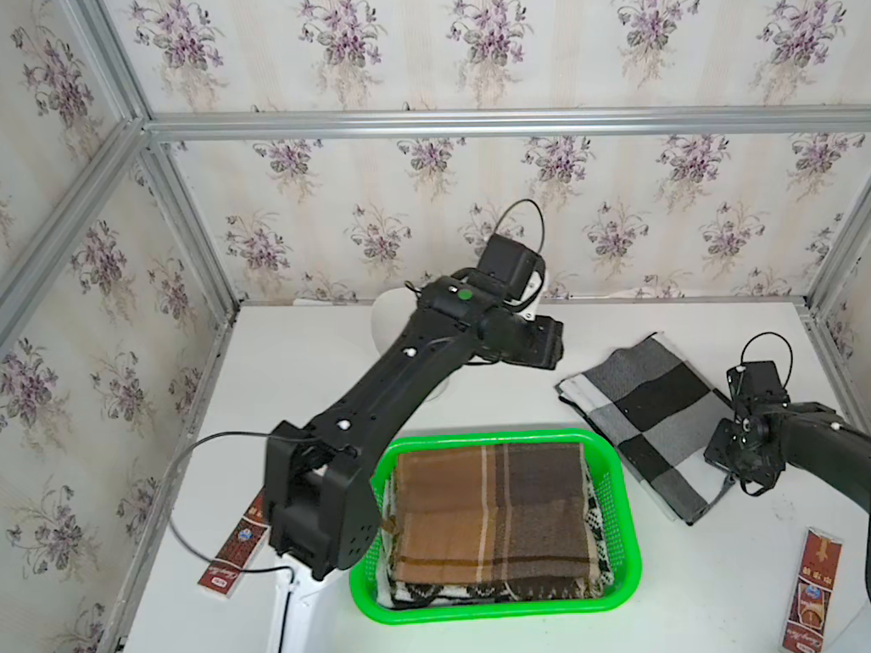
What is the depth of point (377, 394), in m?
0.564
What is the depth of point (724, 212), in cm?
113.9
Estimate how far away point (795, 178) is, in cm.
108.1
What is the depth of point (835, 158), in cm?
104.8
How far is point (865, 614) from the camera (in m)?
0.557
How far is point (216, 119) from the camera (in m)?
0.965
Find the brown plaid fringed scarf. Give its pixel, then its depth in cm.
(519, 519), 84.1 cm
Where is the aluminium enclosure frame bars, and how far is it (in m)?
(156, 127), 0.955 m
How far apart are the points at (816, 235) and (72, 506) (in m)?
1.294
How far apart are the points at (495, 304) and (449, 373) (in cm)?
8.9
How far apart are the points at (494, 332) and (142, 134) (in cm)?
69.1
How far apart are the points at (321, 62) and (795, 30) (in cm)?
69.5
